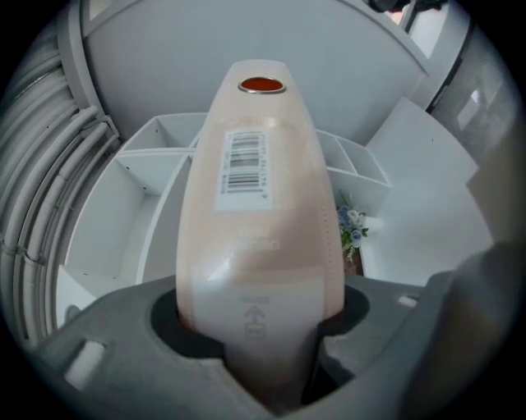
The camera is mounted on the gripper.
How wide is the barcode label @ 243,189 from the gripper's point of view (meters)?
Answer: 0.032 meters
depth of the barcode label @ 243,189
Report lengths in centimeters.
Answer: 7.3 centimeters
